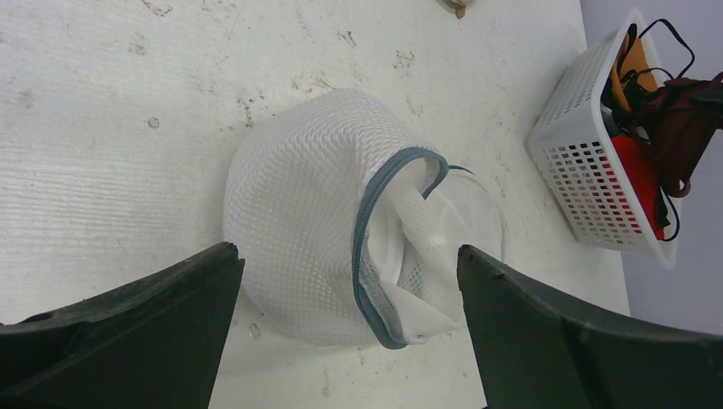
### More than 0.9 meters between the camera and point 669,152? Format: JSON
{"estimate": false}

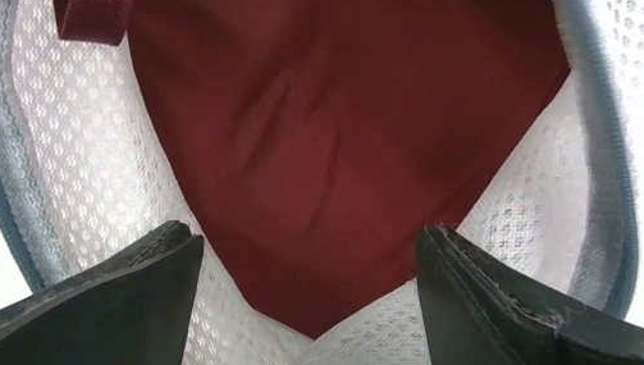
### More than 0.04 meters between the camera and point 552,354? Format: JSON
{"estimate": true}

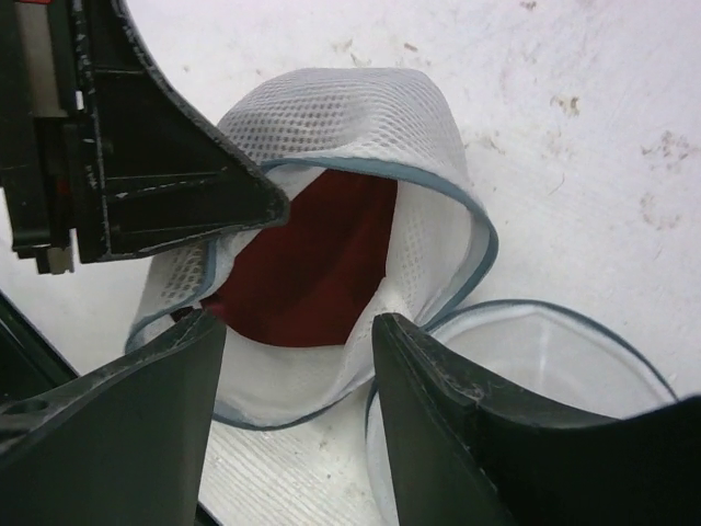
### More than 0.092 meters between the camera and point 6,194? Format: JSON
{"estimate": true}

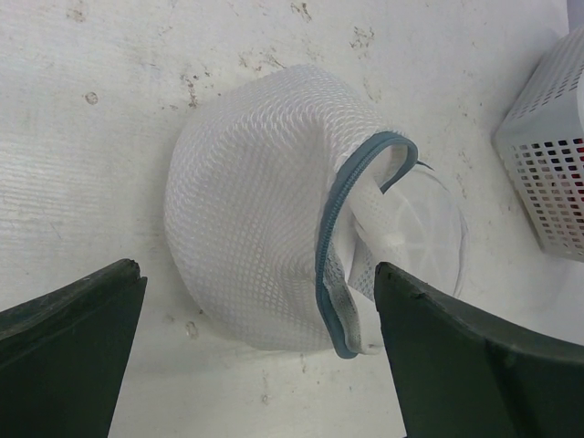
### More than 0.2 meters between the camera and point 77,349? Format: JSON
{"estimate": false}

